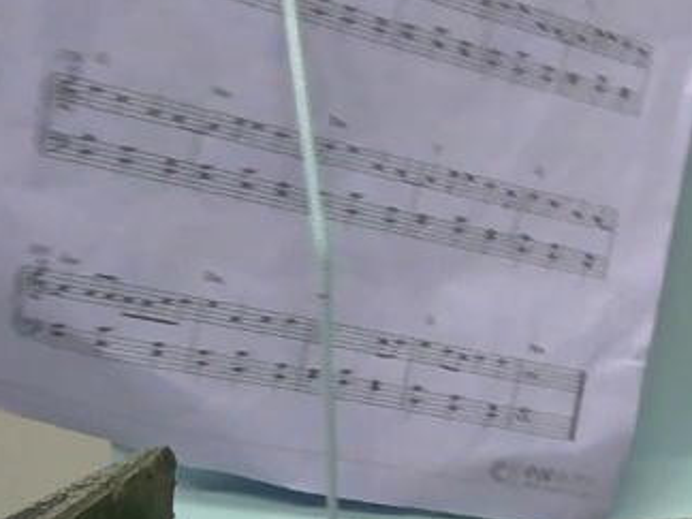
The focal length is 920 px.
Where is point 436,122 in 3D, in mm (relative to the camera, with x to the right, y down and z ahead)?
(28, -40, 278)

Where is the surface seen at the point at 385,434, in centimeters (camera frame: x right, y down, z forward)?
(1.3, 5.4, 27.9)

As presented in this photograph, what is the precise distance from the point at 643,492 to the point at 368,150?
0.494 feet

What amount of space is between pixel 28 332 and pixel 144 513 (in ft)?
0.48

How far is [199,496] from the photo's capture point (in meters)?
0.28

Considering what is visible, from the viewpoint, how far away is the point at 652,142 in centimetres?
28.5

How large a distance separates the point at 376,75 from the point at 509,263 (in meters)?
0.07

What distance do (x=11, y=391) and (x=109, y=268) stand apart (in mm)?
48

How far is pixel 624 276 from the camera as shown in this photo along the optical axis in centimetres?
28.3

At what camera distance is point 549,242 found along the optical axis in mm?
283

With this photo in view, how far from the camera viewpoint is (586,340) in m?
0.28

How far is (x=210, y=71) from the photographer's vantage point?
0.27 meters

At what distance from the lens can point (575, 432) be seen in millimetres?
278

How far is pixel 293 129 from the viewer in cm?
27.3
